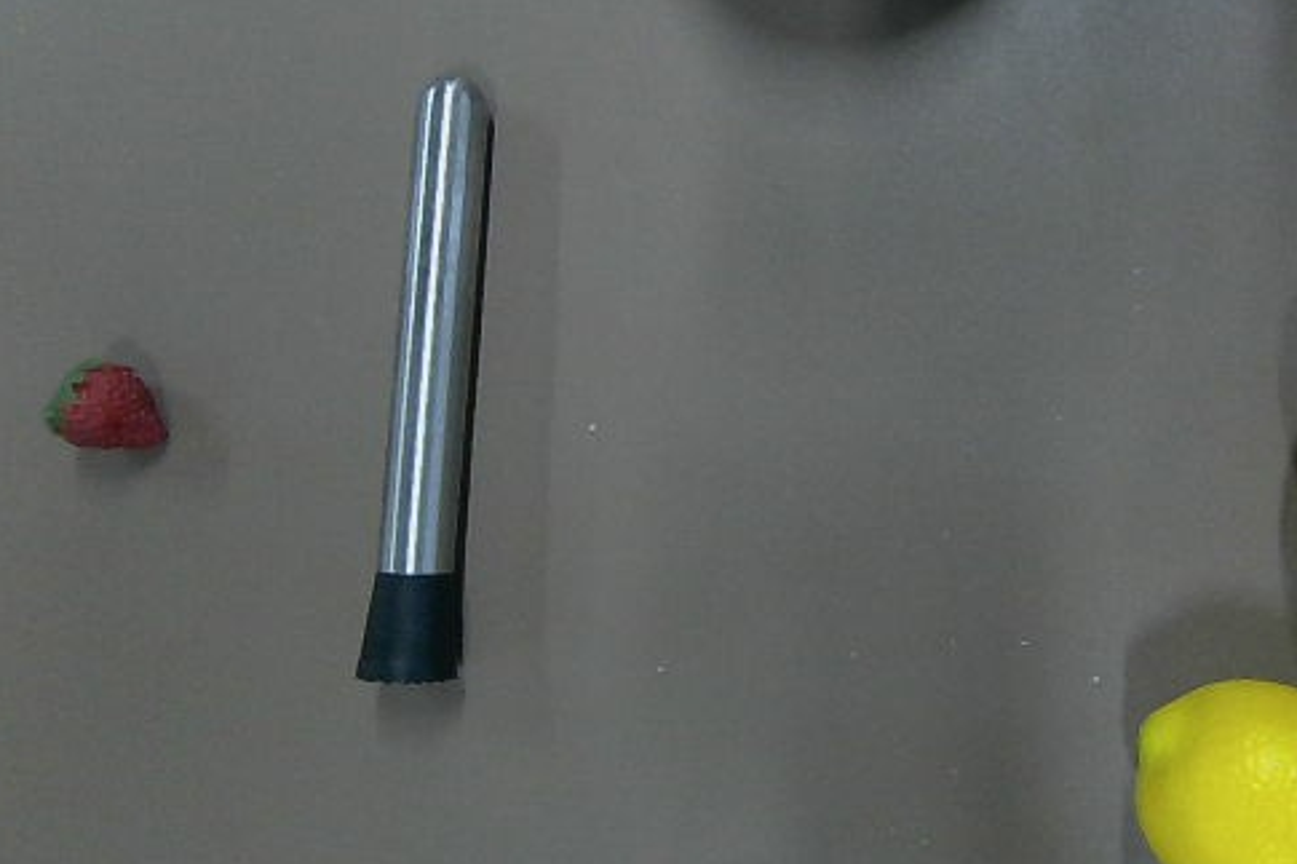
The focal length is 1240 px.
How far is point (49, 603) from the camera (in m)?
0.452
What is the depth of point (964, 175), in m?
0.416
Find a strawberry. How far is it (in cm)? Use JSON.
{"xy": [100, 407], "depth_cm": 42.9}
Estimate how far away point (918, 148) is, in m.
0.419
